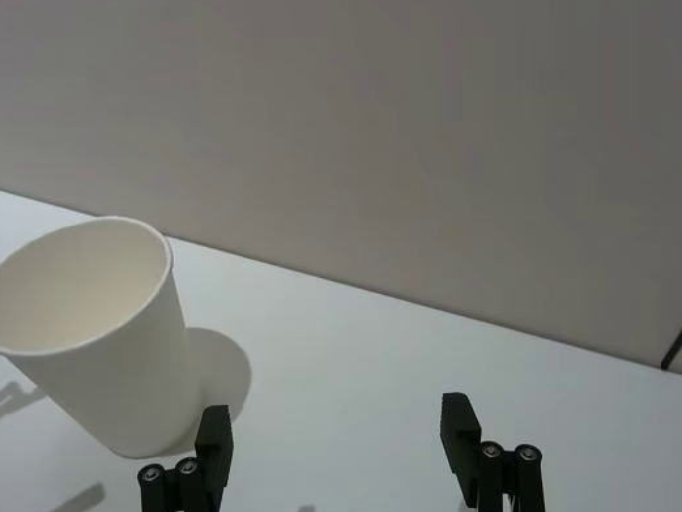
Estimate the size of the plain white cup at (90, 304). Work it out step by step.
True span ≈ 12.5 cm
Edges: (22, 248), (200, 395)
Span in pixels = sqrt((200 - 22)^2 + (395 - 248)^2) = 231 px
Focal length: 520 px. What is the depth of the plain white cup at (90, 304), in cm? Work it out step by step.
Distance from the camera = focal length * true span / span in pixels = 520 * 12.5 / 231 = 28.1 cm
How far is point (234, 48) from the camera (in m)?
0.280
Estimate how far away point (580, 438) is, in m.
0.279
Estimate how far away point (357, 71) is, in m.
0.258
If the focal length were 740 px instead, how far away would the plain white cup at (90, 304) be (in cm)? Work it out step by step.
Distance from the camera = focal length * true span / span in pixels = 740 * 12.5 / 231 = 40.0 cm
